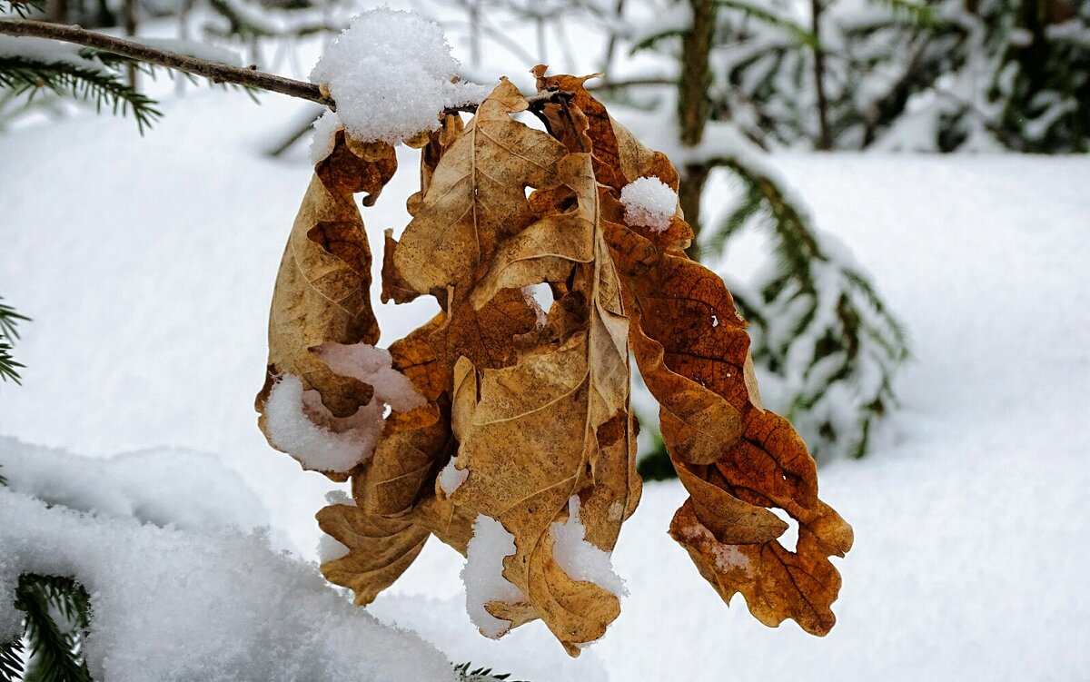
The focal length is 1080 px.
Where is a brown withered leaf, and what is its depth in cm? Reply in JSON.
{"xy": [723, 424], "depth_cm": 22.6}
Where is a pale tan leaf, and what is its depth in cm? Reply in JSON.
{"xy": [328, 279], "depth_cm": 23.7}
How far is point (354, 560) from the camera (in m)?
0.261
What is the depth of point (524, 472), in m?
0.208
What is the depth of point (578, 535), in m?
0.219
